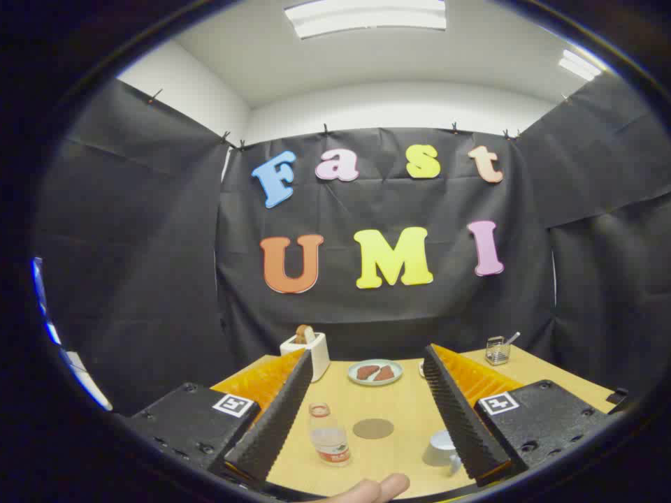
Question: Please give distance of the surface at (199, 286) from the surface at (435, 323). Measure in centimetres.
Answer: Estimated: 111.5 centimetres.

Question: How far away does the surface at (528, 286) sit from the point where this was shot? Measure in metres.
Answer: 0.841 metres.

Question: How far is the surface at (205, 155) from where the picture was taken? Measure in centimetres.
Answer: Its depth is about 105.8 centimetres.

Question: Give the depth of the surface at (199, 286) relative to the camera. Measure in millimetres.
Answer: Somewhere near 961 millimetres.

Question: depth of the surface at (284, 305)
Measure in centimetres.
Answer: It's 101.9 centimetres away.

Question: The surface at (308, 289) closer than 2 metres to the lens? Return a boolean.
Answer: True

